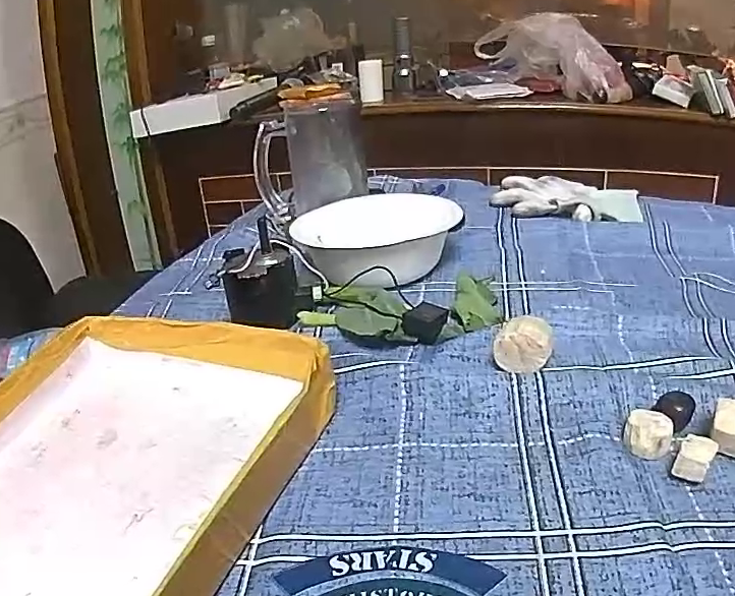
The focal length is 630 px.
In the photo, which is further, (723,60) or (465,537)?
(723,60)

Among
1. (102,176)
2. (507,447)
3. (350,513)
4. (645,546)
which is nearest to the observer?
(645,546)

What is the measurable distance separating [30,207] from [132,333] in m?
1.272

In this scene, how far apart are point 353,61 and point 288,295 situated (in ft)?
2.946

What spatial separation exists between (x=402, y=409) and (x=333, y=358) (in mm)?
80

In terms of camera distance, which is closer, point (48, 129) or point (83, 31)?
point (83, 31)

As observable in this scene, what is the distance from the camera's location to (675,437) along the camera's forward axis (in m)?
0.322

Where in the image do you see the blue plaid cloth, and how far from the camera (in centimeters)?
[729,346], 40.5 centimeters

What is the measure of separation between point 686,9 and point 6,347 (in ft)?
4.304

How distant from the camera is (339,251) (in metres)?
0.508

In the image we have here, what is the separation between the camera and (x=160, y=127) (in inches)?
45.84

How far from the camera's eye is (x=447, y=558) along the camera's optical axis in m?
0.268

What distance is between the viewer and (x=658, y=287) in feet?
1.625

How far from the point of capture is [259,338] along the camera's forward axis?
410 millimetres

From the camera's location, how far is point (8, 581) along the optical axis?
0.923ft

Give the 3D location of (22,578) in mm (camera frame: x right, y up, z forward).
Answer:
(-197, -132, 283)

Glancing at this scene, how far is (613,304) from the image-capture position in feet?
1.541

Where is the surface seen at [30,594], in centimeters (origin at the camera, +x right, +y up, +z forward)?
(-18.8, -13.6, 27.2)

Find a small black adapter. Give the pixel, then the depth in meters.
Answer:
(431, 320), 0.438 meters
